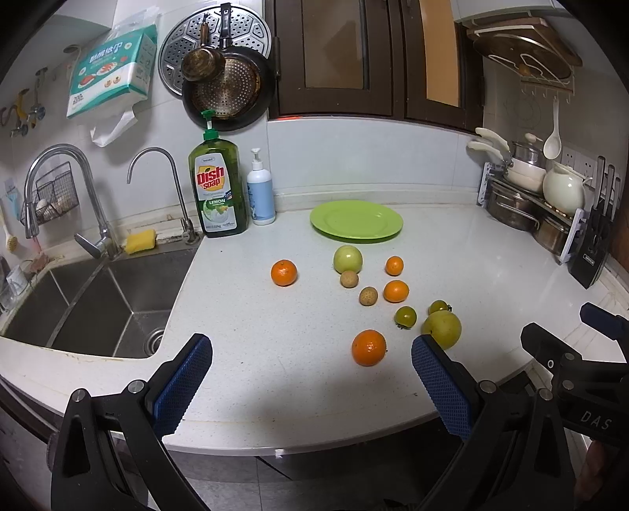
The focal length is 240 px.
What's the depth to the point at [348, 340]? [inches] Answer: 11.5
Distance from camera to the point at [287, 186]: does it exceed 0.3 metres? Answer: Yes
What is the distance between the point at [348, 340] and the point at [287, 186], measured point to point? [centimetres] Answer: 46.9
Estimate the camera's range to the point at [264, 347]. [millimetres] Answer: 287
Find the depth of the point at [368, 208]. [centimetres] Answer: 61.6
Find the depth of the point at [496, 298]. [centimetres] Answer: 33.0
